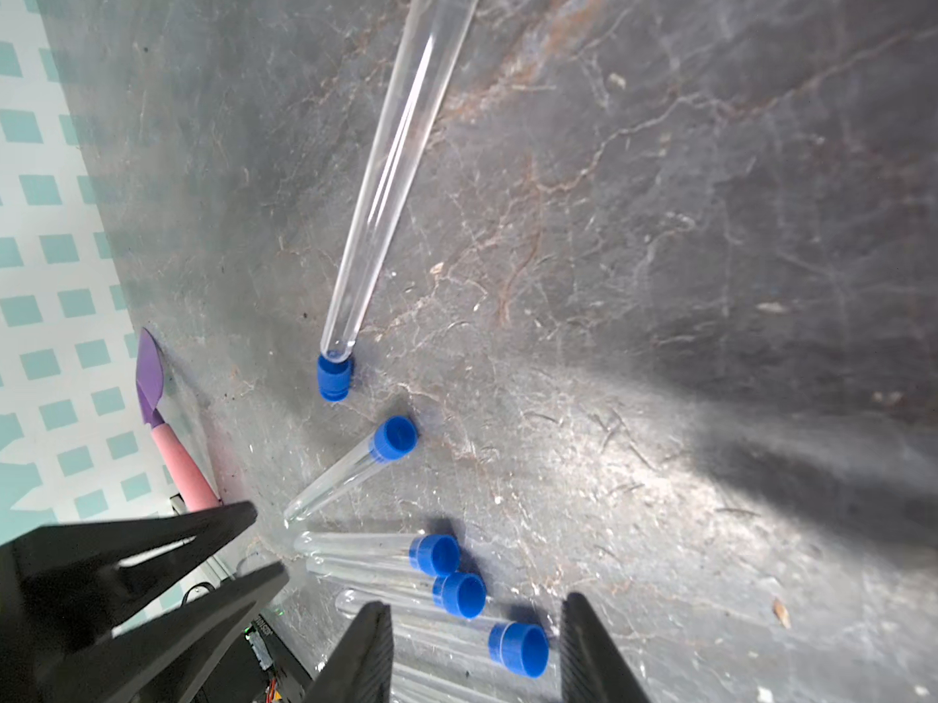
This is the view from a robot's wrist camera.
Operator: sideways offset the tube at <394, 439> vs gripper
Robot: 3.2 cm to the left
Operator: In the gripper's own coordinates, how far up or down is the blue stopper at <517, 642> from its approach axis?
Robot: 5.9 cm down
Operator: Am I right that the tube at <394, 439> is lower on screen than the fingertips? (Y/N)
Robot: N
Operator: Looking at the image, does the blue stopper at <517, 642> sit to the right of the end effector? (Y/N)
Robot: Y
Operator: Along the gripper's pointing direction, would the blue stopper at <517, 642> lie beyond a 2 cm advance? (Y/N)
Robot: Y
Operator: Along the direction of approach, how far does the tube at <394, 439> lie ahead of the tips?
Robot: 8.7 cm
